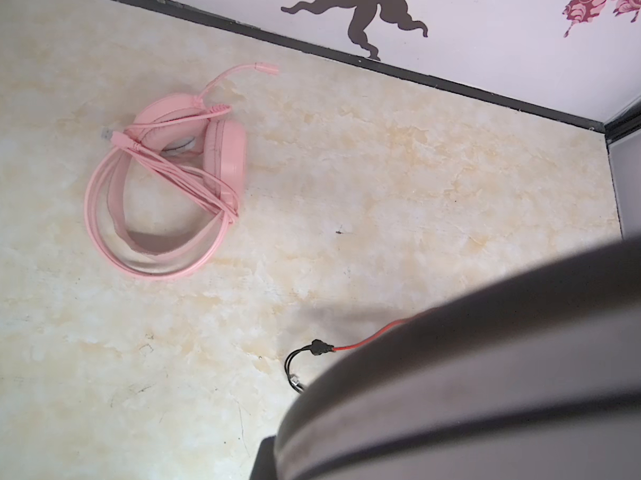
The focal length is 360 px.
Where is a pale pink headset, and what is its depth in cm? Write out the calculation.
Location: (175, 120)
Edge pixels: (112, 146), (244, 182)
Apparent size = √((244 − 112)² + (182 − 146)²) = 137 px
Real size ≈ 16.7 cm
Depth = focal length × real size / apparent size = 360 × 16.7 / 137 = 43.9 cm
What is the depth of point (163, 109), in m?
0.413
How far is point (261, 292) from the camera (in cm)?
49.1
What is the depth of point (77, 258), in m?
0.447
